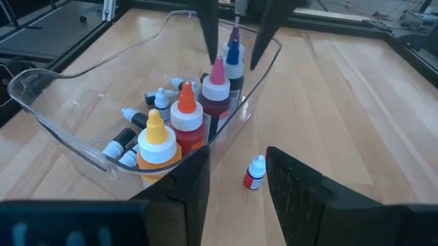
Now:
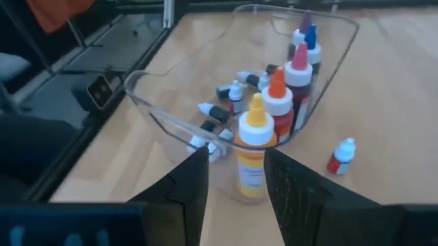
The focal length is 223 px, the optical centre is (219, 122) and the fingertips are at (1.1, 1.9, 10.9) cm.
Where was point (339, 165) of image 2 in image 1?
[252, 180]
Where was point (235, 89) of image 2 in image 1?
[160, 97]
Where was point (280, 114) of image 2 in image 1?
[190, 129]
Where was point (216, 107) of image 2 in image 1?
[140, 114]
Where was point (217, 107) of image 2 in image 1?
[141, 114]
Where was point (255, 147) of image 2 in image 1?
[154, 165]
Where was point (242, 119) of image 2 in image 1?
[141, 135]
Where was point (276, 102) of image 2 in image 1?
[185, 117]
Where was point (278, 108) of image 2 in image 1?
[187, 124]
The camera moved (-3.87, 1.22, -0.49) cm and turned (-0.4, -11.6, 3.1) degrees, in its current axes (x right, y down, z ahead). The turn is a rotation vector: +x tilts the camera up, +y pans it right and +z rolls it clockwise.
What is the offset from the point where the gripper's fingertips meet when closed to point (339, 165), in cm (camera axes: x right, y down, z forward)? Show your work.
In image 1: (252, 180)
Lens distortion: small
Without the rotation = (252, 180) rotated by (0.4, 11.6, -3.1) degrees = (303, 178)
Shift in x = 303 - 339 = -36 px
Pixels from centre = 303 - 219 = 84 px
Depth = (focal length * move right - pixels from centre * move ahead) / shift = (223 * (-3.87) - 84 * (-0.49)) / (-36) = (-863.01 - (-41.16)) / (-36) = -821.85 / (-36) = 22.8 cm
Right of the camera = (x - centre x) * depth / focal length = (339 - 219) * 22.8 / 223 = 12.3 cm
Down from the camera = (y - centre y) * depth / focal length = (165 - 122) * 22.8 / 223 = 4.4 cm
From the fingertips = (right, down, depth) - fingertips = (12.3, 4.4, 22.8) - (1.1, 1.9, 10.9) = (11.2, 2.5, 11.9) cm
If I closed now, would that point be between the fingertips? no
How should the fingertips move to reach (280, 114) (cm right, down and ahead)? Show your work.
In image 1: (190, 129)
Lens distortion: small
Without the rotation = (190, 129) rotated by (0.4, 11.6, -3.1) degrees = (236, 128)
Shift in x = 236 - 280 = -44 px
Pixels from centre = 236 - 219 = 17 px
Depth = (focal length * move right - pixels from centre * move ahead) / shift = (223 * (-3.87) - 17 * (-0.49)) / (-44) = (-863.01 - (-8.33)) / (-44) = -854.68 / (-44) = 19.4 cm
Right of the camera = (x - centre x) * depth / focal length = (280 - 219) * 19.4 / 223 = 5.3 cm
Down from the camera = (y - centre y) * depth / focal length = (114 - 122) * 19.4 / 223 = -0.7 cm
From the fingertips = (right, down, depth) - fingertips = (5.3, -0.7, 19.4) - (1.1, 1.9, 10.9) = (4.2, -2.6, 8.5) cm
If I closed now, would that point be between the fingertips? no
